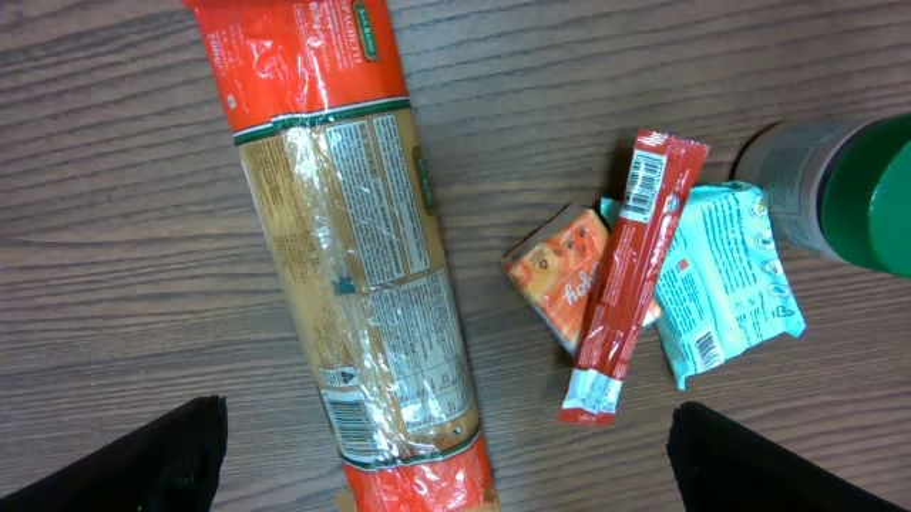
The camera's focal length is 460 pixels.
> What planar move lines the claw up with the red stick packet at 669,157, no forward motion? I need it in cm. Round it. Don't use digits.
right: ten centimetres, then up: two centimetres
> What planar move lines the claw up with the long orange-ended pasta packet at 302,54, no forward motion? I need it in cm. Round it. Don't use digits.
left: six centimetres, then up: seven centimetres
> What planar move lines the claw up with the green-lidded jar, no forward motion? I need it in cm. Round it. Don't use digits.
right: sixteen centimetres, then up: two centimetres
